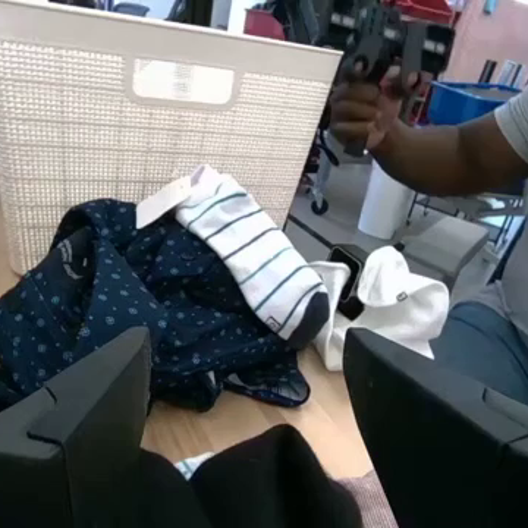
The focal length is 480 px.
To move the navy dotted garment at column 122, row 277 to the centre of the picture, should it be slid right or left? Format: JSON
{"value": "right"}
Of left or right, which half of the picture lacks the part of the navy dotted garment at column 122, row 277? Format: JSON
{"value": "right"}
